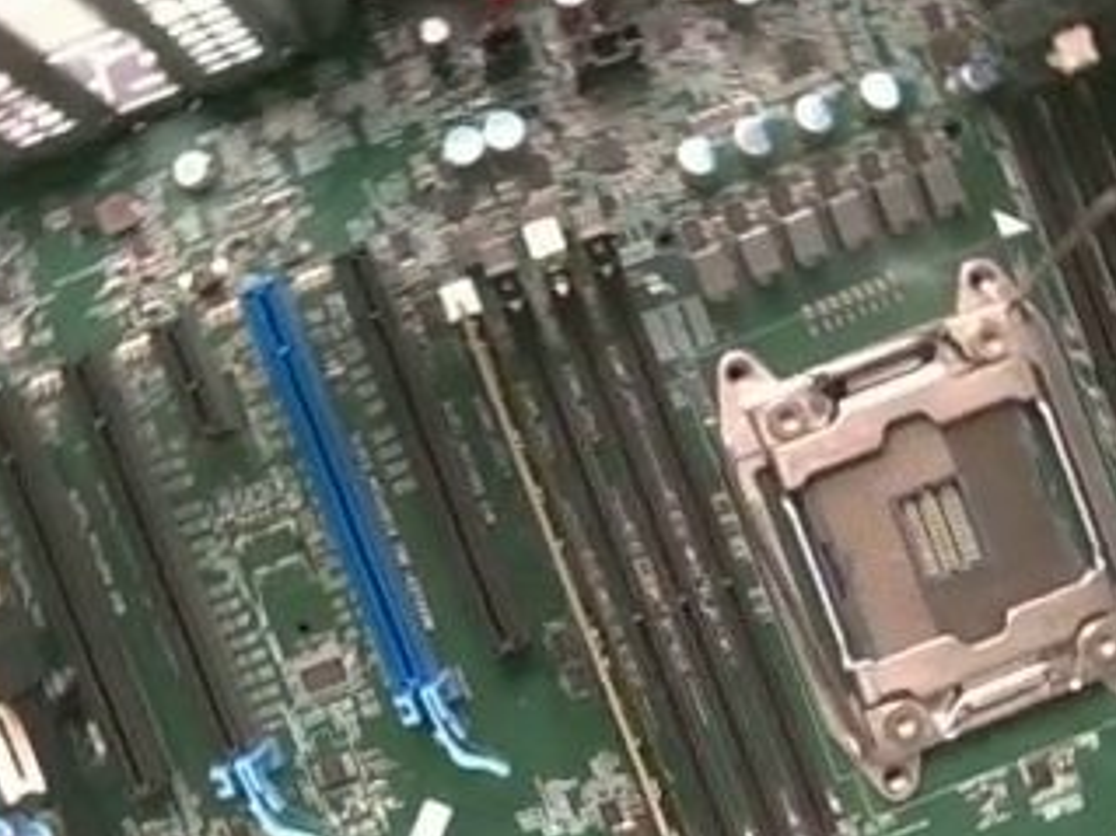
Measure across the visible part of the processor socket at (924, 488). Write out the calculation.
Actual size: about 8.3 cm
Opposite edges: (871, 351), (1012, 712)
Size in pixels = sqrt((1012 - 871)^2 + (712 - 351)^2) = 388 px
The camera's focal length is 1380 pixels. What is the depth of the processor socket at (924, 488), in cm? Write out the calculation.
Distance = focal length * actual size / size in pixels = 1380 * 8.3 / 388 = 29.5 cm
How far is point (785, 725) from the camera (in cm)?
29.3
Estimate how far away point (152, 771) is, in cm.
28.6
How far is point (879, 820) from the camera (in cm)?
30.0
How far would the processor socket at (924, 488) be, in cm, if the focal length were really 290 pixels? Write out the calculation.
Distance = focal length * actual size / size in pixels = 290 * 8.3 / 388 = 6.2 cm
